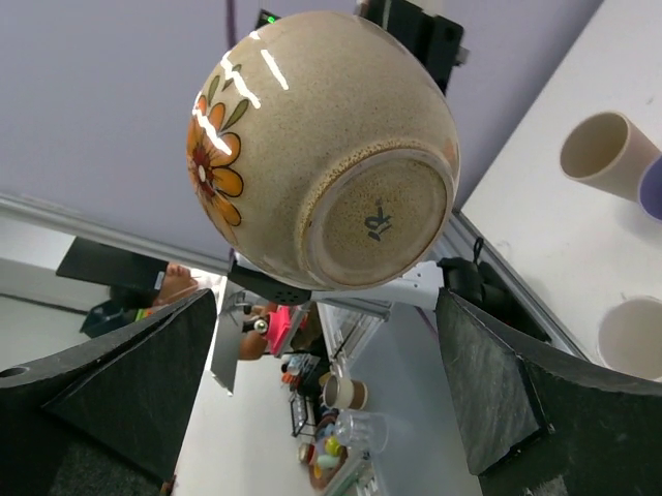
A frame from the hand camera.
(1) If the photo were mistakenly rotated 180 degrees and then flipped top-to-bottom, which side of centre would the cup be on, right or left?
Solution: Left.
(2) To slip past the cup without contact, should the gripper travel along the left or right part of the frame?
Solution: Left.
